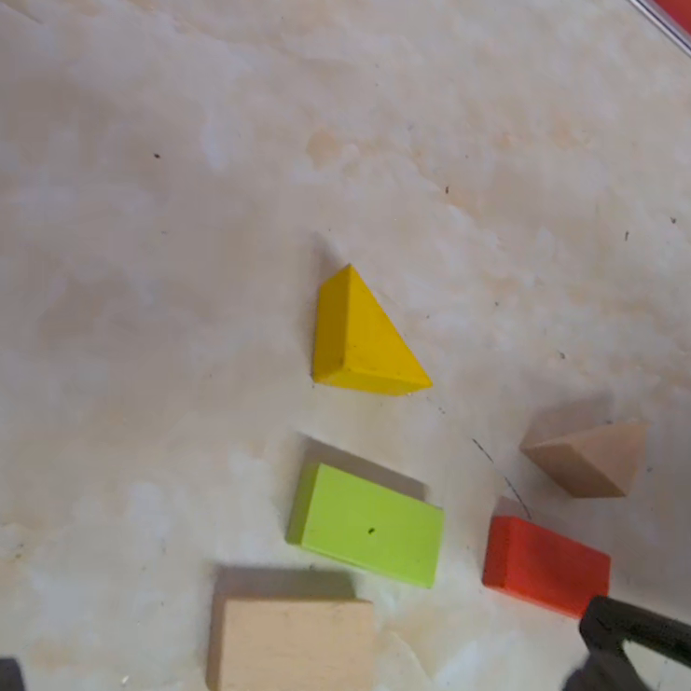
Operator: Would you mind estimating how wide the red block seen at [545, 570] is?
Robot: about 3.0 centimetres
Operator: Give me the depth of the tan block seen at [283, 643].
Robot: about 22.0 centimetres
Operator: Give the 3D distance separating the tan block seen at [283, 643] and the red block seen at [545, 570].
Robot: about 12.4 centimetres
